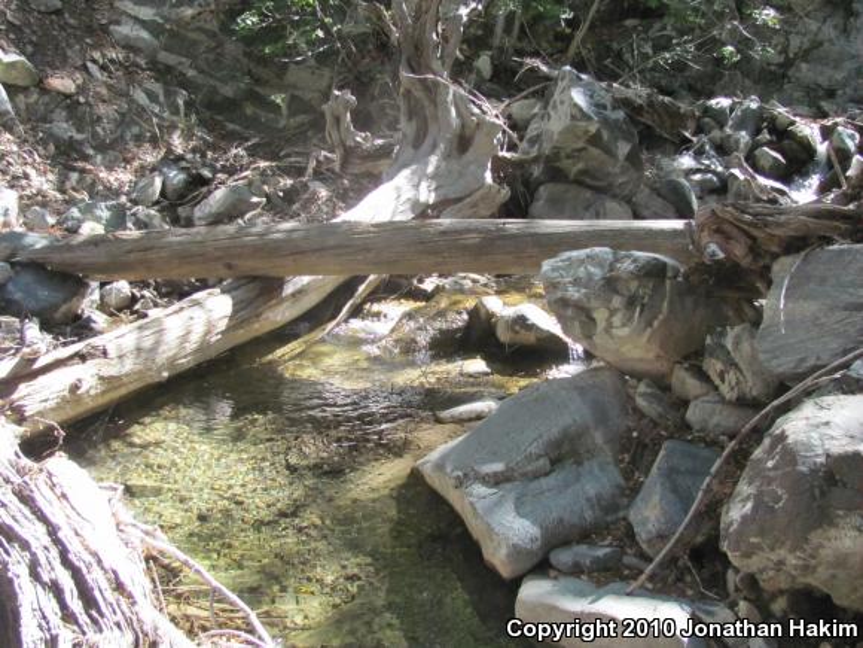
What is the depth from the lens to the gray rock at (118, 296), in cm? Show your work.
Opposite edges: (99, 297), (133, 297)
Real size across the view ≈ 22.5 cm
Size in pixels = 133 - 99 = 34 px
Focal length ≈ 780 px
Distance from the camera = focal length * real size / size in pixels = 780 * 22.5 / 34 = 516.2 cm
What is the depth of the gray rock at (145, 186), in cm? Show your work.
Opposite edges: (148, 173), (148, 206)
Real size across the view ≈ 27.9 cm
Size in pixels = 206 - 173 = 33 px
Distance from the camera = focal length * real size / size in pixels = 780 * 27.9 / 33 = 659.5 cm
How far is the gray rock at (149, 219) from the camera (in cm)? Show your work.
Opposite edges: (131, 221), (167, 221)
Real size across the view ≈ 28.5 cm
Size in pixels = 167 - 131 = 36 px
Distance from the camera = focal length * real size / size in pixels = 780 * 28.5 / 36 = 617.5 cm
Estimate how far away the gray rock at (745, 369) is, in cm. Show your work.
Opposite edges: (744, 323), (744, 403)
Real size across the view ≈ 30.1 cm
Size in pixels = 403 - 323 = 80 px
Distance from the camera = focal length * real size / size in pixels = 780 * 30.1 / 80 = 293.5 cm
